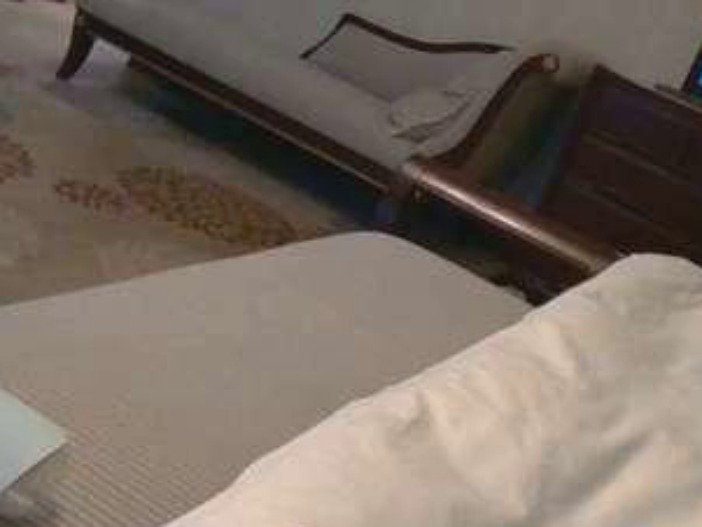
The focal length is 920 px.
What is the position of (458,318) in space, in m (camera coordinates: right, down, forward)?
(0.170, 0.087, 1.448)

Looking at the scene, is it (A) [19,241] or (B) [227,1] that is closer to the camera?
(A) [19,241]

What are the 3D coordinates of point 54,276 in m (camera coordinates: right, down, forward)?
(-0.657, 0.034, 2.165)

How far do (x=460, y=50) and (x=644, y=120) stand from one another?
0.92 metres

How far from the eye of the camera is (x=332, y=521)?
0.46m

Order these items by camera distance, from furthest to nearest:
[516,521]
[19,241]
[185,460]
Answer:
[19,241]
[185,460]
[516,521]

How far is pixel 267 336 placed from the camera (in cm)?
115.1

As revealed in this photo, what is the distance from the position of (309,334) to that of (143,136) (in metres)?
2.35

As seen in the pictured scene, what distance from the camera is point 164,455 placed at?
0.83 m

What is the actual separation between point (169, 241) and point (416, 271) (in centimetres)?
116.9

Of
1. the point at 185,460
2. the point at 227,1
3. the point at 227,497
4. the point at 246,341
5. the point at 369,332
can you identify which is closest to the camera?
the point at 227,497

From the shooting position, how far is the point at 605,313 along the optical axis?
3.644 feet

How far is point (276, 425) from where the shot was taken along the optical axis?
950 mm

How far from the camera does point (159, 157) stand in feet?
10.74

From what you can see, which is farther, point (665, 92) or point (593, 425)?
point (665, 92)

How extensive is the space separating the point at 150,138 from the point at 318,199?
2.044ft

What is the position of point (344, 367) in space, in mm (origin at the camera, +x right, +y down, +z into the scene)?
(-7, 129, 1140)

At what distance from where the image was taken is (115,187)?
282.5 centimetres

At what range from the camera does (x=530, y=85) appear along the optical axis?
299.3 centimetres

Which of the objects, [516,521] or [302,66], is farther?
[302,66]

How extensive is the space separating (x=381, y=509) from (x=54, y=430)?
30.3 cm

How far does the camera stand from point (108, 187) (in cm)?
280.9

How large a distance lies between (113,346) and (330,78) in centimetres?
278.9
